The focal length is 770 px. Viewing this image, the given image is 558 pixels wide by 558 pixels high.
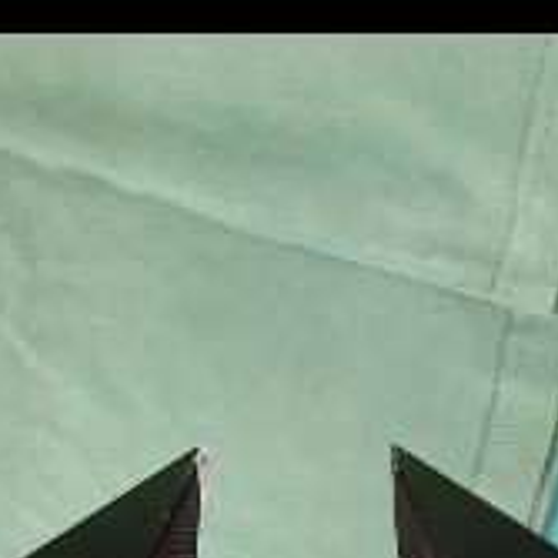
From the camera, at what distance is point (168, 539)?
132 millimetres

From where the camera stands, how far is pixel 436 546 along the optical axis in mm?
126

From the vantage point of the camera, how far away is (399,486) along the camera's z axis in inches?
5.85

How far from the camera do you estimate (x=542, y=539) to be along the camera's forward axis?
4.62 inches

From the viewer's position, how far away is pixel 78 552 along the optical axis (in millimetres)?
112

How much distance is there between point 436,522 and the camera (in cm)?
12.7

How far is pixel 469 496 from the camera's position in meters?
0.135

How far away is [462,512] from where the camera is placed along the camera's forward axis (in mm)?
127

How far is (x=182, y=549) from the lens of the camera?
14.2cm
